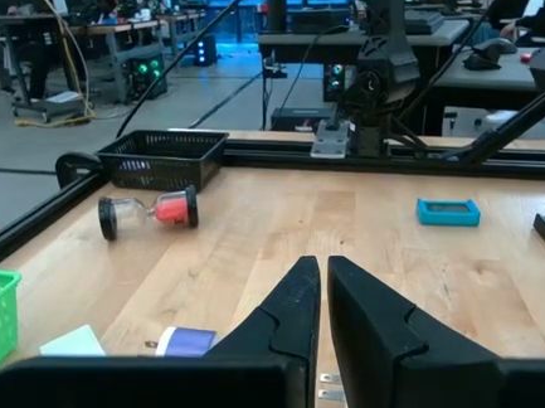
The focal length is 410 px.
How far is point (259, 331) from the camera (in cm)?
6.5
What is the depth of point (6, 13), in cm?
340.9
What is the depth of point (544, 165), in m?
0.55
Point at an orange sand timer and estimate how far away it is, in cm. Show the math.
Pixel: (125, 213)
Edges: (100, 220), (196, 207)
Size in the image = √((196 − 100)² + (220 − 207)²) = 97 px
Actual size ≈ 9.8 cm
Depth = focal length × actual size ÷ size in the image = 410 × 9.8 ÷ 97 = 41.4 cm
